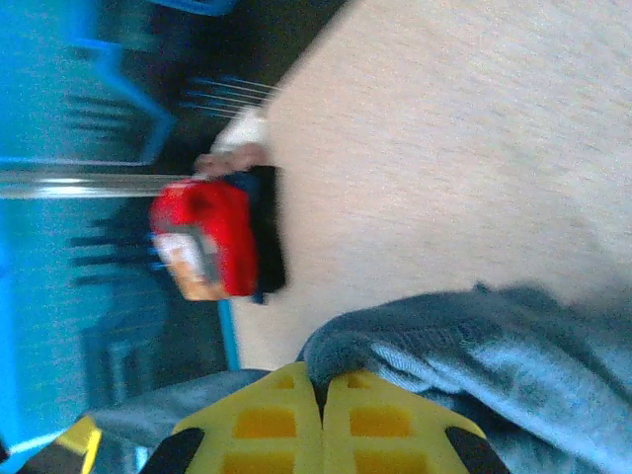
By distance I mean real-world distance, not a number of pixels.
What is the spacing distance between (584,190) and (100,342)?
875 mm

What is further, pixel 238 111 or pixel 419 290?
pixel 238 111

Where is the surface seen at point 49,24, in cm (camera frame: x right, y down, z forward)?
(-30.1, -24.4, 43.1)

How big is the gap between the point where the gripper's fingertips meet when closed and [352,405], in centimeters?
2.4

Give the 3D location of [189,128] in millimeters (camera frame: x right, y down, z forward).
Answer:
(-239, -209, 718)

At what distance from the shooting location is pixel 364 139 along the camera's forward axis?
1.540 ft

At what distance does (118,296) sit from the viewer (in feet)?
2.766

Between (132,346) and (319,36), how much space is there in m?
0.722

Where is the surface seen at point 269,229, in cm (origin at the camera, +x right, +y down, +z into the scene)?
(-8.0, -1.9, 64.4)

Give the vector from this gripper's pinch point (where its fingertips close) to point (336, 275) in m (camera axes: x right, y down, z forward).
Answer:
(0.024, 0.012, 0.443)

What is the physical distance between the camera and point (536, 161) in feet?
1.004

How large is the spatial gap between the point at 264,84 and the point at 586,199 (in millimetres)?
490

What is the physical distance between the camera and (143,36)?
47.2cm

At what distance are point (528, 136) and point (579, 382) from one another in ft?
0.636

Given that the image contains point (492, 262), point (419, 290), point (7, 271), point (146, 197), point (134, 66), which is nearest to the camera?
point (492, 262)

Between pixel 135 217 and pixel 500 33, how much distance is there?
821 millimetres

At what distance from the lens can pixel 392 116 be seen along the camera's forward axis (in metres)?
0.430

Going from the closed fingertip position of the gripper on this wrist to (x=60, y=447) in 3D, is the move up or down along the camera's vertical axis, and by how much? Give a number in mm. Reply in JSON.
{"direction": "down", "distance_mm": 188}

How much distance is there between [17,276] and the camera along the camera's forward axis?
0.755 meters

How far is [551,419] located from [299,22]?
49.6 centimetres

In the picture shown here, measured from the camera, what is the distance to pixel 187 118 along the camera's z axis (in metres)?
0.680

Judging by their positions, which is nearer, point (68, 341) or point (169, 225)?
point (169, 225)

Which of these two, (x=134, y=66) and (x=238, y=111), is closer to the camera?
(x=134, y=66)

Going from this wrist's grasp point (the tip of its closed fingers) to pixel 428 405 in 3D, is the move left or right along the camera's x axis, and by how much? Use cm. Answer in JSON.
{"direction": "right", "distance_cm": 1.9}

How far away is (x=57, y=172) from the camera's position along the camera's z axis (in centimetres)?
79.0

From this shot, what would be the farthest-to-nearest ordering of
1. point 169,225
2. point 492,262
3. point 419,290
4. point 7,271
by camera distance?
point 7,271, point 169,225, point 419,290, point 492,262

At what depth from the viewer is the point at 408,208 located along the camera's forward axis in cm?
42.0
